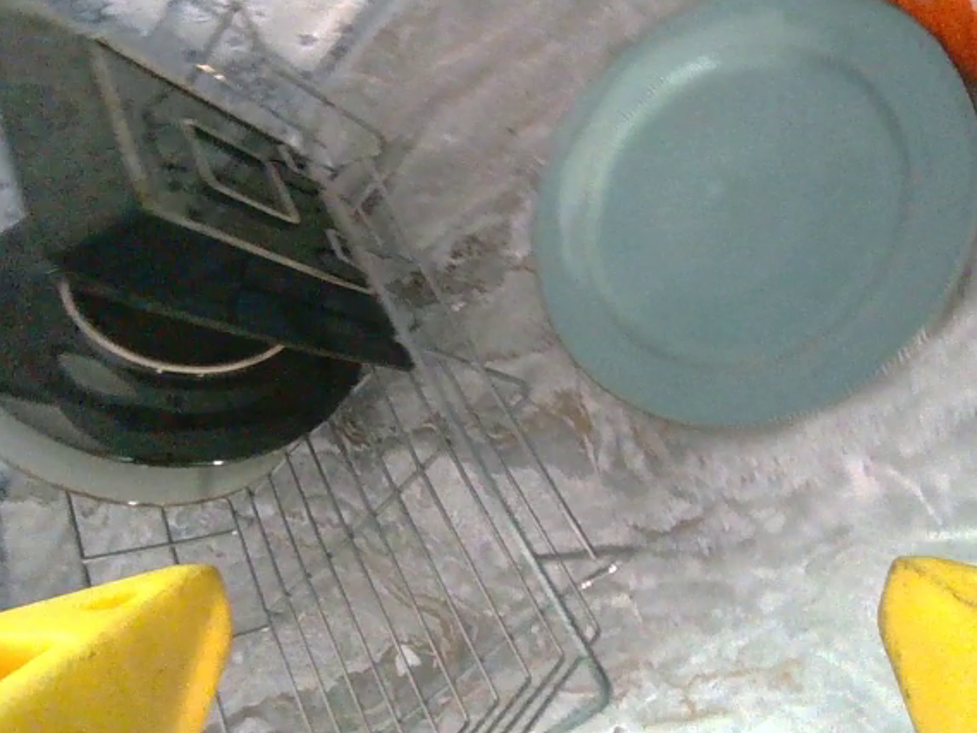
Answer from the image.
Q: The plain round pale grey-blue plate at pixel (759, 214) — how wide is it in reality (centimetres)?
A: Best guess: 22 centimetres.
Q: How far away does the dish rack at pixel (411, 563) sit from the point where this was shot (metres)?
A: 0.44 metres or so.
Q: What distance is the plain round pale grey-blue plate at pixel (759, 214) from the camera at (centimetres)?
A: Depth: 34 centimetres.
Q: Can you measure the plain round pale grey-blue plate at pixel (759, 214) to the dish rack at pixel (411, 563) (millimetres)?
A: Straight line: 304 millimetres.
